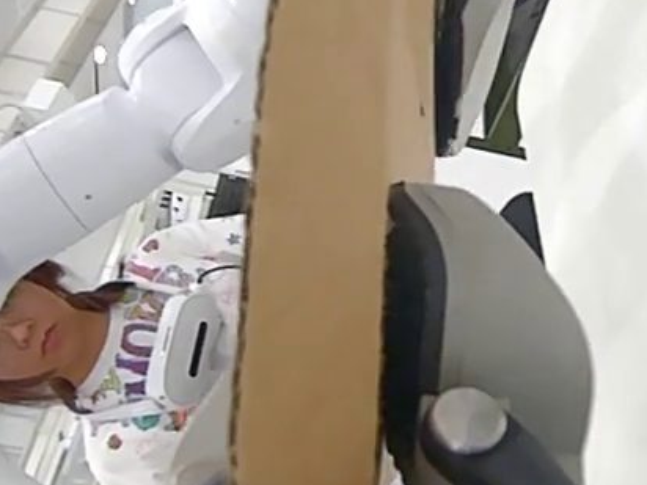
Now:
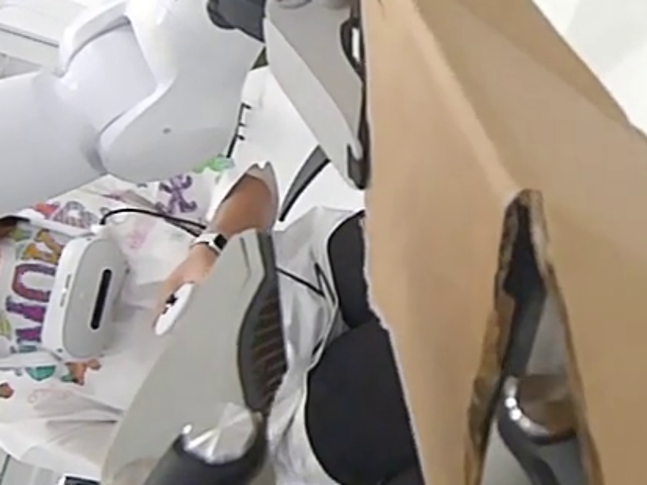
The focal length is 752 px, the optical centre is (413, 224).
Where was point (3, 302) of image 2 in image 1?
[113, 359]
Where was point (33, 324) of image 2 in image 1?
[139, 377]
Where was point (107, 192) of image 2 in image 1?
[201, 253]
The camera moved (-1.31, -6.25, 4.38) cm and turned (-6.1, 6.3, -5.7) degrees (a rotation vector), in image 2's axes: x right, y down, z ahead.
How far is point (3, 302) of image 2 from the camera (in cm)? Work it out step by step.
In image 1: (113, 359)
Lens distortion: too large to triangulate
Depth: about 88.2 cm
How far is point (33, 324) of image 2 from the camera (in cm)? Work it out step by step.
In image 1: (139, 377)
Lens distortion: small
Without the rotation = (139, 377) rotated by (6.1, -6.3, 5.7) degrees = (35, 268)
Disparity in y = 268 - 324 = -56 px
Pixels from centre = 268 - 224 = 44 px
Depth = (focal length * move down - pixels from centre * move ahead) / disparity = (752 * (-6.25) - 44 * 4.38) / (-56) = (-4700 - 192.72) / (-56) = -4892.72 / (-56) = 87.4 cm
